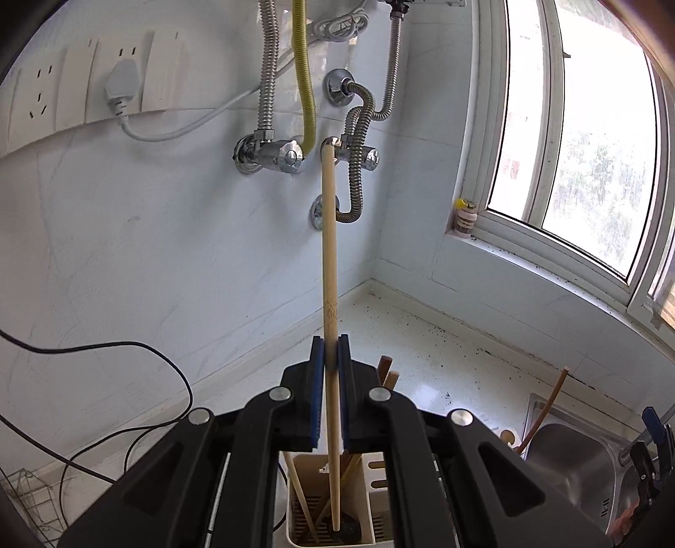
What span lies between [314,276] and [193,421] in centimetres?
40.8

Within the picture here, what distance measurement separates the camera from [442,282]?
1.794 ft

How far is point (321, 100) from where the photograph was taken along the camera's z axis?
11.67 inches

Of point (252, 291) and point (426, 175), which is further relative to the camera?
point (426, 175)

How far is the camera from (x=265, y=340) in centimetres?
43.1

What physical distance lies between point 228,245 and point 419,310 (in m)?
0.462

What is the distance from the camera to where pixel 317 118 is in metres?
0.310

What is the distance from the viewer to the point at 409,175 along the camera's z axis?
50.8 centimetres

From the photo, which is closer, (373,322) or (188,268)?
(188,268)

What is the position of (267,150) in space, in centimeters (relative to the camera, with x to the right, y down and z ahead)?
(-6.7, -13.5, 23.3)

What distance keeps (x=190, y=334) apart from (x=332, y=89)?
15.28 inches

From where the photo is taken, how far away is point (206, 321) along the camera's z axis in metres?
0.314

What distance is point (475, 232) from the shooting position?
51.3cm

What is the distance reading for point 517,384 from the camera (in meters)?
0.419

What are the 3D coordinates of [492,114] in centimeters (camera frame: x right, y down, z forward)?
(33.9, -36.0, 39.0)

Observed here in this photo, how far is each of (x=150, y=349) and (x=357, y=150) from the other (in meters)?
0.352

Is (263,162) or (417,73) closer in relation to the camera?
(263,162)
